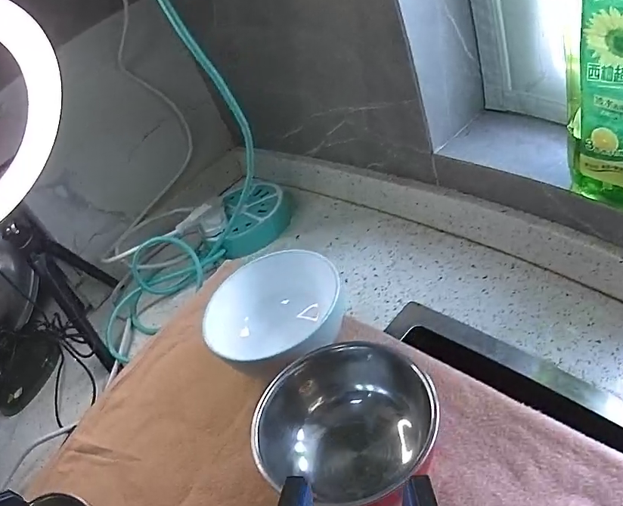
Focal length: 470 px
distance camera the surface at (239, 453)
31.8 cm
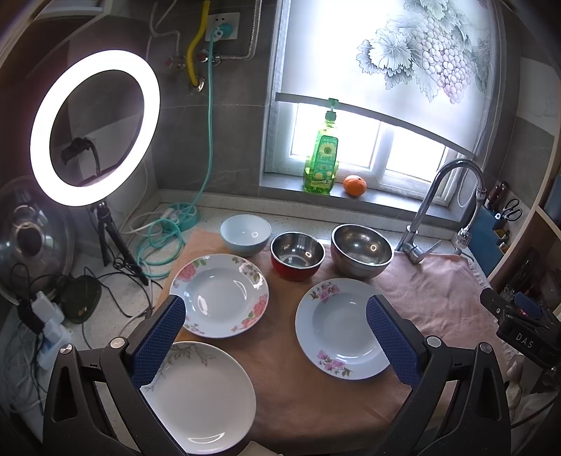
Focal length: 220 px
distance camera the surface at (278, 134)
64.8 cm
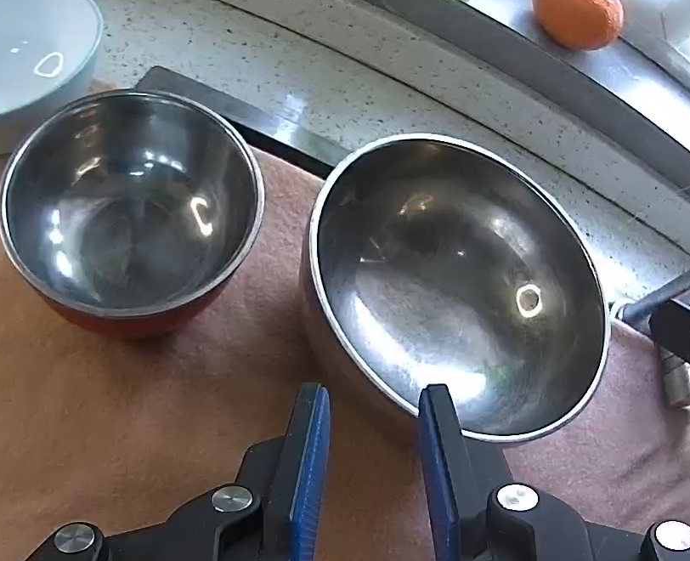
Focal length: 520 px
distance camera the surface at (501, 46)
35.8 cm
